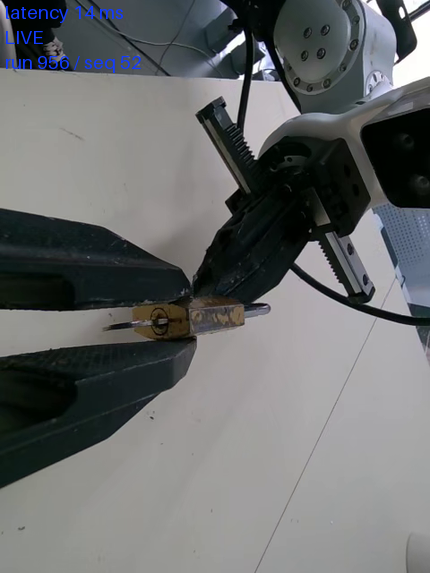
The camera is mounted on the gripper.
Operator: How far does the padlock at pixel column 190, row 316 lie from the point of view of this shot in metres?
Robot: 0.10m
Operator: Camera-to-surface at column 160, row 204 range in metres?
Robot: 0.26m
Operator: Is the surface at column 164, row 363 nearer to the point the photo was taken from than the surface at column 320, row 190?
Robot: yes
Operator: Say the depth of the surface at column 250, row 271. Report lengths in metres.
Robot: 0.14m
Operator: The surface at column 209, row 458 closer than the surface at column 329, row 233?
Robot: no
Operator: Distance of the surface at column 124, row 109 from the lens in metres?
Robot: 0.26m
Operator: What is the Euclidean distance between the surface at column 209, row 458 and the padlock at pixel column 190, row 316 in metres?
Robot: 0.19m
